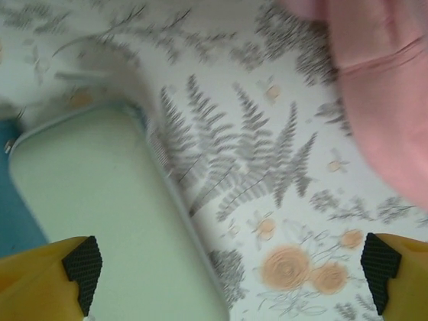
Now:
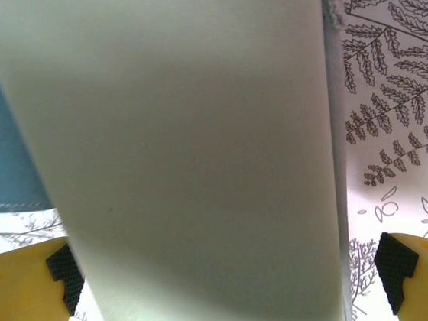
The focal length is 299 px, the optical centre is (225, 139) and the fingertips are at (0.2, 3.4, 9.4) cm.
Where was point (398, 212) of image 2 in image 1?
[239, 231]
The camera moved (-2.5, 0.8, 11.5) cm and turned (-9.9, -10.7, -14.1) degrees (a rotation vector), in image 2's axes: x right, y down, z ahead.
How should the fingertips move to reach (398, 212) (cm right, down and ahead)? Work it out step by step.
In image 1: (239, 231)
Lens distortion: small
Corrected for the turn = (239, 231) rotated by (9.9, 10.7, 14.1) degrees = (278, 186)
Disparity in x = 278 - 398 = -120 px
Pixels from centre = 278 - 225 = 53 px
Depth = (focal length * move right - pixels from centre * move ahead) / disparity = (299 * (-2.5) - 53 * 11.5) / (-120) = (-747.5 - 609.5) / (-120) = -1357 / (-120) = 11.3 cm
Right of the camera = (x - centre x) * depth / focal length = (398 - 225) * 11.3 / 299 = 6.5 cm
Down from the camera = (y - centre y) * depth / focal length = (212 - 139) * 11.3 / 299 = 2.8 cm
From the fingertips = (right, down, depth) - fingertips = (6.5, 2.8, 11.3) - (0.2, 3.4, 9.4) = (6.3, -0.6, 1.9) cm
Between the fingers? no
